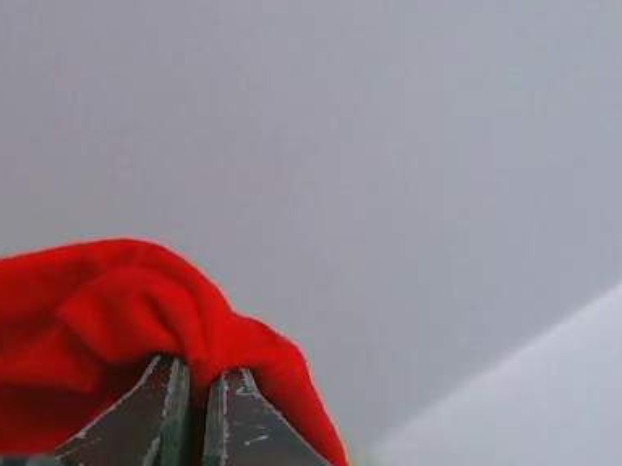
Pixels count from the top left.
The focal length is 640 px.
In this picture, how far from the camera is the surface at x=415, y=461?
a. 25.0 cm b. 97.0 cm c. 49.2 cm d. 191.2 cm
b
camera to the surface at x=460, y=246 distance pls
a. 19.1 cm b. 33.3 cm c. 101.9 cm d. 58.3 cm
d
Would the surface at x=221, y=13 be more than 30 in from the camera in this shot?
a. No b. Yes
a
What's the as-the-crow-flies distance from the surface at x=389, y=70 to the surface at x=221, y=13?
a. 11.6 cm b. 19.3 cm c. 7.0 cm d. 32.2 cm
a
